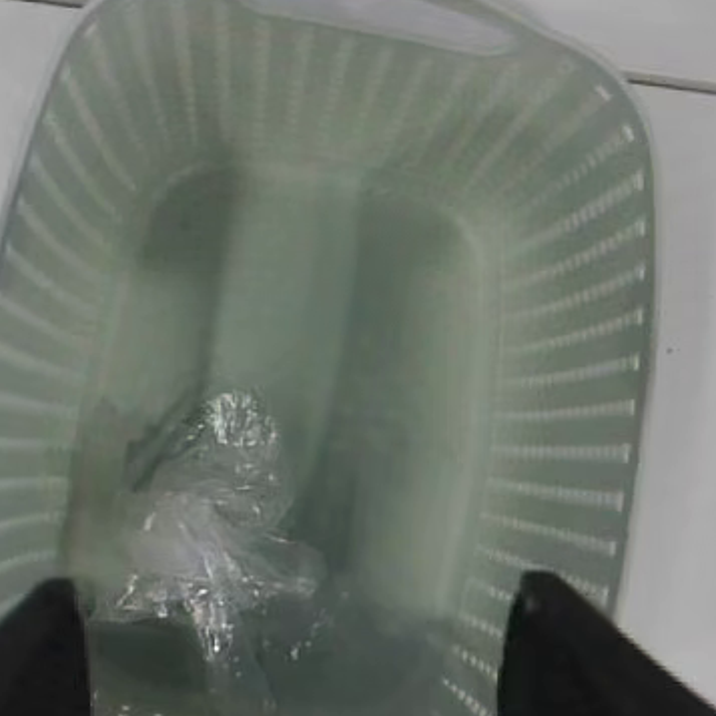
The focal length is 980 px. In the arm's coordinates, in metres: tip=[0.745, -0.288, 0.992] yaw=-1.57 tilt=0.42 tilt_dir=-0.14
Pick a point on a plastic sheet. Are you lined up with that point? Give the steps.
Plastic sheet: pixel (207, 536)
Going straight down, the gripper lands at: (246, 482)
Error right in the picture: about -0.011 m
Error up in the picture: about -0.014 m
Picture right, in the arm's axes = (cos(yaw), sin(yaw)) = (cos(-1.57), sin(-1.57)) = (0.001, -1.000)
Picture up, in the arm's axes = (-sin(yaw), cos(yaw)) = (1.000, 0.001)
Move = error right * picture right + error up * picture up = -0.011 * (0.001, -1.000) + (-0.014) * (1.000, 0.001) = (-0.014, 0.011) m
Goal = tip + move = (0.745, -0.288) + (-0.014, 0.011) = (0.731, -0.277) m
Length of the move = sqrt((-0.014)^2 + 0.011^2) = 0.018 m
Lined up (within 0.02 m)? 0.018 < 0.02, so yes
